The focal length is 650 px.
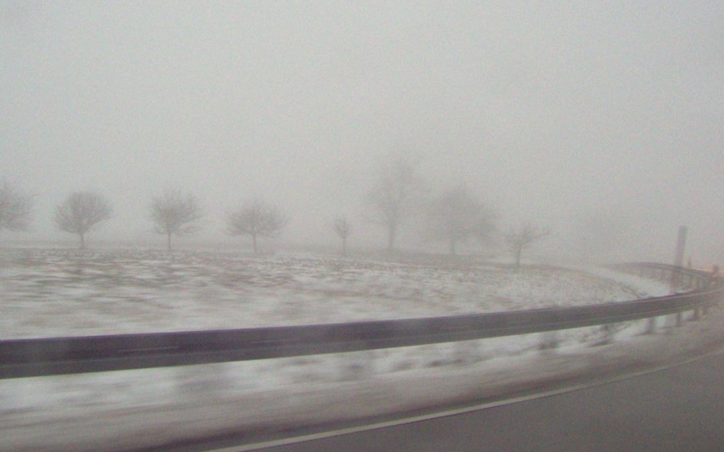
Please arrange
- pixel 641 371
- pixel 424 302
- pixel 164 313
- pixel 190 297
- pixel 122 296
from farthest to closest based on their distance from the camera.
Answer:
pixel 424 302 → pixel 190 297 → pixel 122 296 → pixel 164 313 → pixel 641 371

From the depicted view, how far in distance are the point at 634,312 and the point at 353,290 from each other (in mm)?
10168

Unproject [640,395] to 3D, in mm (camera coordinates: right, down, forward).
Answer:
(3027, 1807, 7534)

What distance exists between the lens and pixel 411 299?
1907 cm

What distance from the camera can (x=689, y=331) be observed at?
1307 cm

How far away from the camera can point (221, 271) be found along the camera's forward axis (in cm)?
2461

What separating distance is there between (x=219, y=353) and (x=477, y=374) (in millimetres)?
3311

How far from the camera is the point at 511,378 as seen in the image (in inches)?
312

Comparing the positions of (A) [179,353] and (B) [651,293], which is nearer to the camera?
(A) [179,353]

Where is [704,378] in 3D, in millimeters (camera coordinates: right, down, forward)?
(4288, 1873, 8780)

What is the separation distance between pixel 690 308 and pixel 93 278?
16140 millimetres

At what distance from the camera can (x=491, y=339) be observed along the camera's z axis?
1366 centimetres

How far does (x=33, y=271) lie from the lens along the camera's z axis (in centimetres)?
2069

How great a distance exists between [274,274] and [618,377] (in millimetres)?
18677

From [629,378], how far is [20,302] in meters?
11.1

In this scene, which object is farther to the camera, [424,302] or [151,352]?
[424,302]

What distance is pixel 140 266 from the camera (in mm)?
24808

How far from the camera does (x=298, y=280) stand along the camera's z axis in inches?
939

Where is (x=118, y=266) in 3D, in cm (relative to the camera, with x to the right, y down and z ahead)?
(-936, 148, 2381)

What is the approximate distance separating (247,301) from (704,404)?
35.0 ft

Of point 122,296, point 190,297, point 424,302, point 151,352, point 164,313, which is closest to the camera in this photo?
point 151,352

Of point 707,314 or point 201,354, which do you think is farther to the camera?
point 707,314

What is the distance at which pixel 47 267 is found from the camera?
2136 centimetres
